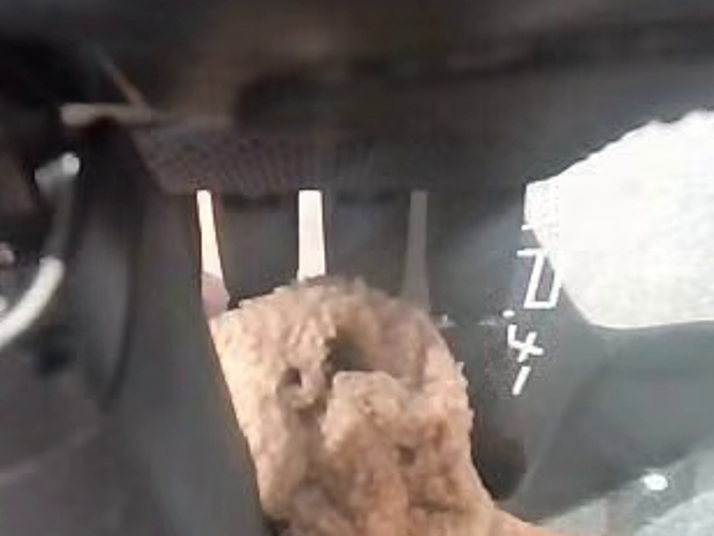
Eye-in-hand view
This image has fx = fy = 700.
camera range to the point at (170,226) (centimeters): 6.5
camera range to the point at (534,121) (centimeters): 6.7
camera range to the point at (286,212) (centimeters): 11.3
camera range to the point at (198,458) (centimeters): 6.6
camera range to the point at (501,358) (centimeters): 11.7
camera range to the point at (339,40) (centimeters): 5.4
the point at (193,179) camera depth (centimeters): 7.8
